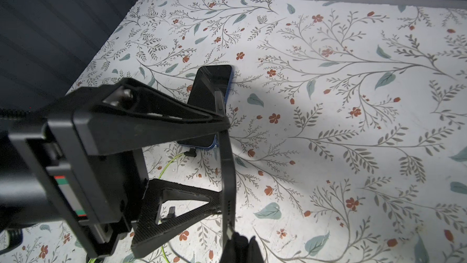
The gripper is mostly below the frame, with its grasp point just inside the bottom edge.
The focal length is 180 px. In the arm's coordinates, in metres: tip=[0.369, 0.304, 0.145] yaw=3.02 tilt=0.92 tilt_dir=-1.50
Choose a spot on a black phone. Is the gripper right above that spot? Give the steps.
Black phone: at (214, 76)
Going straight down, the gripper lands at: (244, 251)
Error right in the image ≈ -0.083 m
Error up in the image ≈ 0.245 m
Image right, in the arm's axes = (cos(yaw), sin(yaw)) = (cos(3.02), sin(3.02)) = (-0.993, 0.121)
Image up, in the arm's axes = (-sin(yaw), cos(yaw)) = (-0.121, -0.993)
Move = error right × image right + error up × image up = -0.083 × (-0.993, 0.121) + 0.245 × (-0.121, -0.993) = (0.053, -0.253) m
Goal = tip + move = (0.369, 0.304) + (0.053, -0.253) = (0.422, 0.051) m
Length of the move = √(0.053² + (-0.253)²) = 0.258 m
Lined up (within 0.02 m)? 0.258 ≥ 0.02, so no
